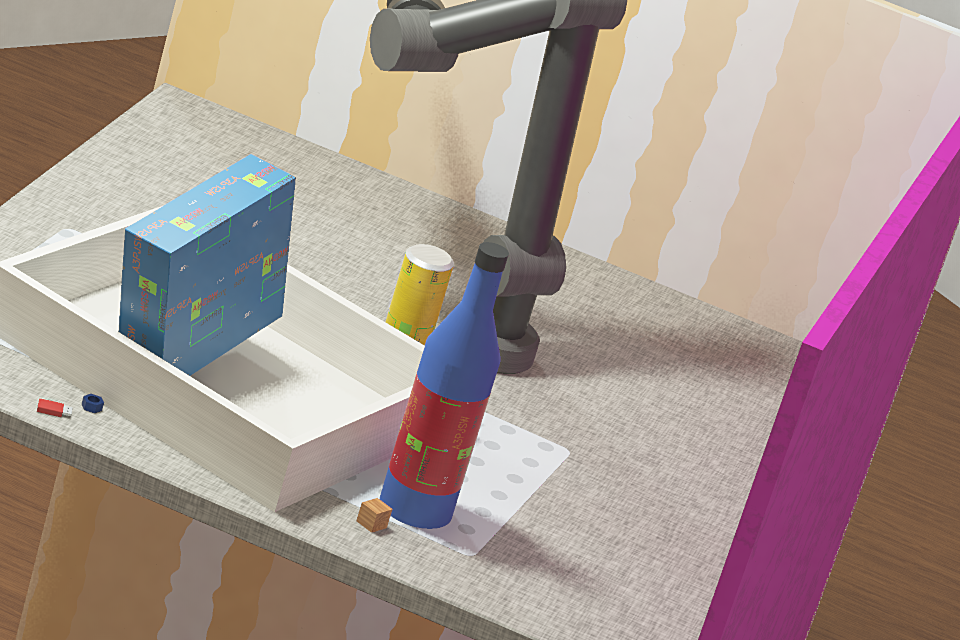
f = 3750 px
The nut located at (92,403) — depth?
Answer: 3.77 metres
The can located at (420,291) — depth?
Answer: 3.98 metres
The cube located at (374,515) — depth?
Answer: 3.71 metres
